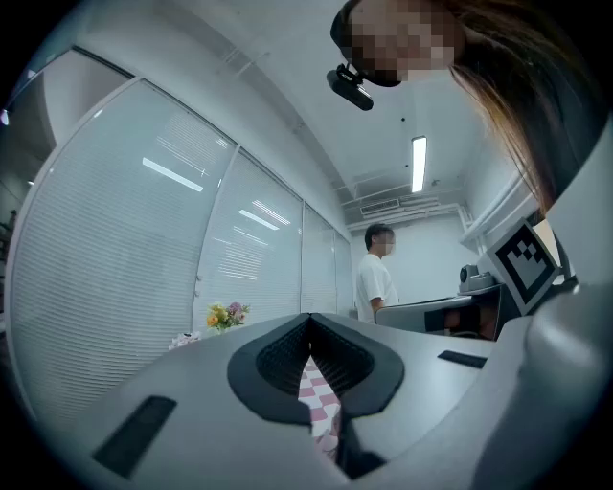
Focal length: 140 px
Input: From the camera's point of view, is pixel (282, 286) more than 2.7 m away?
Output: Nope.
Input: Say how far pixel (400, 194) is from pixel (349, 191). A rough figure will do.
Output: About 1.2 m, straight-line.
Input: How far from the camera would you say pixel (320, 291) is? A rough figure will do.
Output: 1.9 m, roughly.
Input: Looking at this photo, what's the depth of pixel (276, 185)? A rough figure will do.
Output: That's 1.5 m.
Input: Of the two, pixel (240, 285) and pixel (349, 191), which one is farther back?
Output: I'd go with pixel (349, 191).
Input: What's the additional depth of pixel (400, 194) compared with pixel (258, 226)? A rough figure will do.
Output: Approximately 1.6 m.
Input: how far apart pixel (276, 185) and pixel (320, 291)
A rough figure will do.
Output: Just about 1.4 m.
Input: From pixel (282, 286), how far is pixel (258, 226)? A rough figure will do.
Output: Somewhere around 0.6 m.
